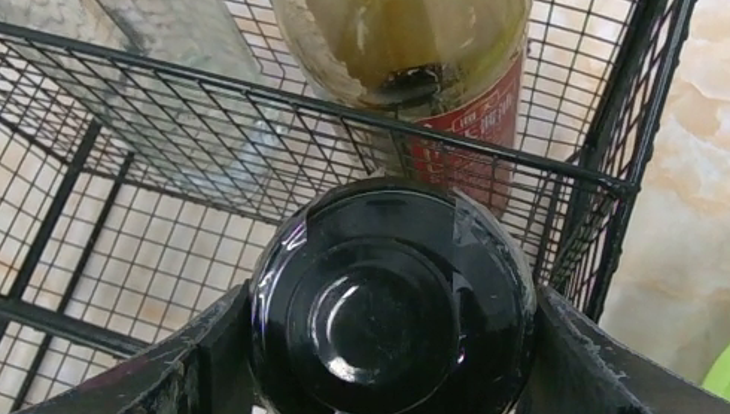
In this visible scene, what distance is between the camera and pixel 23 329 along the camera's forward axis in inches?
14.38

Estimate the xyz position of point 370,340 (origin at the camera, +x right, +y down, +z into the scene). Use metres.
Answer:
(0.001, 0.024, 0.116)

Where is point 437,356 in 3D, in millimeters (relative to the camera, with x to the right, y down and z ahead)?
(13, 27, 116)

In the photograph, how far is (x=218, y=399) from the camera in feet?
0.36

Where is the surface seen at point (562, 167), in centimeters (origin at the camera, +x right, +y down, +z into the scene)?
(4.6, -0.9, 14.6)

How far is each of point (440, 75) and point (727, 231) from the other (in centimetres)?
24.2

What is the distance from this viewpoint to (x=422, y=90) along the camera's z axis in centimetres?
15.5

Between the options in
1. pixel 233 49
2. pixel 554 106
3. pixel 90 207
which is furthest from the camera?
pixel 90 207

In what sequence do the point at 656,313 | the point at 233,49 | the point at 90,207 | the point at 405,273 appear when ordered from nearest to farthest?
1. the point at 405,273
2. the point at 233,49
3. the point at 656,313
4. the point at 90,207

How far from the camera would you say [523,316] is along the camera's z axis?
0.12 meters

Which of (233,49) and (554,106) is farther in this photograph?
(554,106)

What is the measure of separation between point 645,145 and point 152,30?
148 millimetres

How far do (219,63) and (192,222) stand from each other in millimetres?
146

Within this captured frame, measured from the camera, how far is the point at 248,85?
162 millimetres

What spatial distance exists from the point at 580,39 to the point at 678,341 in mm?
174

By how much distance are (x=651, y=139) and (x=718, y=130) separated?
0.24 meters

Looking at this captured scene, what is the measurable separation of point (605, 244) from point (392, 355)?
0.202 feet

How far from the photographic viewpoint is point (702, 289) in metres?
0.31

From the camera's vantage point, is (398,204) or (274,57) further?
(274,57)

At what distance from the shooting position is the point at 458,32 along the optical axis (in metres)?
0.15

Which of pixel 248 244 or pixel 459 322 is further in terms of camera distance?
pixel 248 244

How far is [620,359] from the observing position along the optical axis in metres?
0.10

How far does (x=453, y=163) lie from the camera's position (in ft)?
0.60
